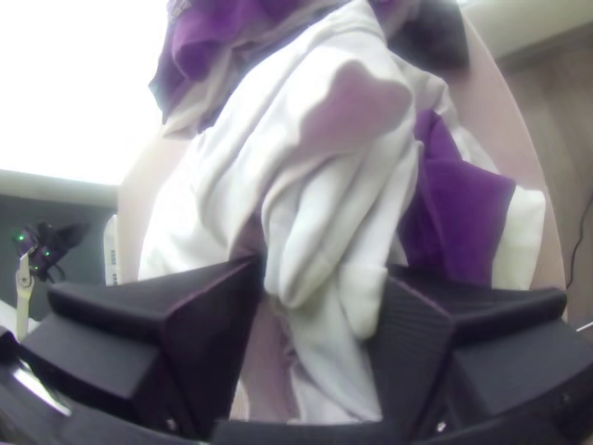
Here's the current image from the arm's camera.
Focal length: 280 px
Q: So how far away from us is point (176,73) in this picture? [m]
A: 0.227 meters
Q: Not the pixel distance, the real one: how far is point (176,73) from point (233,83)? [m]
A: 0.066 meters
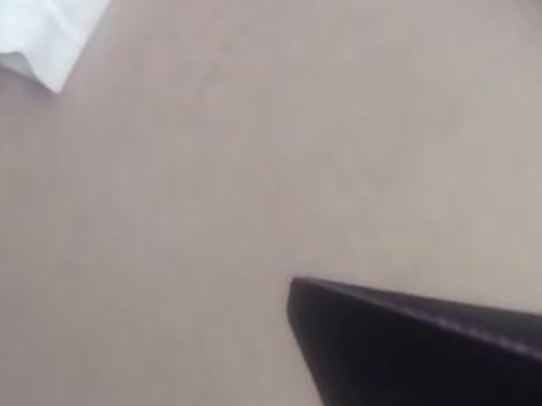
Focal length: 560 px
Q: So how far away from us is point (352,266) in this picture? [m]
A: 0.201 meters
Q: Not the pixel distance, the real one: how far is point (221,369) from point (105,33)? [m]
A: 0.144 meters
